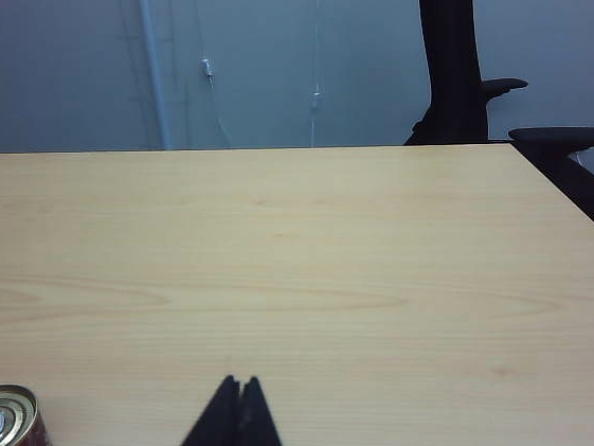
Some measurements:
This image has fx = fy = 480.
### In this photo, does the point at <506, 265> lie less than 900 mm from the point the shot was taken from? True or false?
True.

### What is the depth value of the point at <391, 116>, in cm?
199.0 cm.

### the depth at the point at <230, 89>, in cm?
198.7 cm.

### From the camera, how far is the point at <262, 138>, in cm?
207.9 cm.

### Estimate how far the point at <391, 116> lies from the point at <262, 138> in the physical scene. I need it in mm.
554 mm.

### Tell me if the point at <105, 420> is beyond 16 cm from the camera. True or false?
True.

